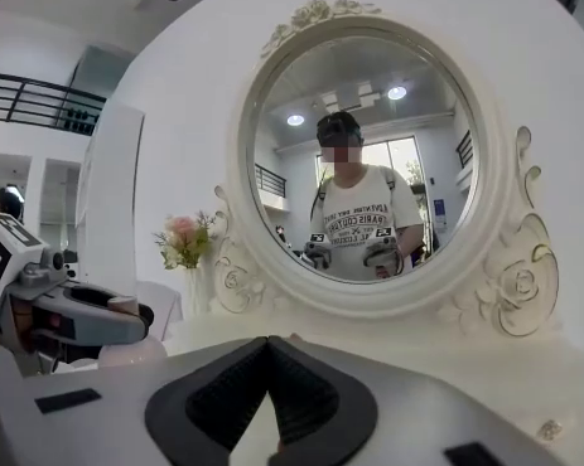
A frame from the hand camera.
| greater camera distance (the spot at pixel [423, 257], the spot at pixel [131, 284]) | the spot at pixel [131, 284] |
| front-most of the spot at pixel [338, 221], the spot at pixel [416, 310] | the spot at pixel [416, 310] |
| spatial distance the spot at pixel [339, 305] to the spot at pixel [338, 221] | 151 millimetres |
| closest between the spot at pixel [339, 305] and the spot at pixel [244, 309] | the spot at pixel [339, 305] |
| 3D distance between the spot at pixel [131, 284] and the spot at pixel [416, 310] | 1189 millimetres |
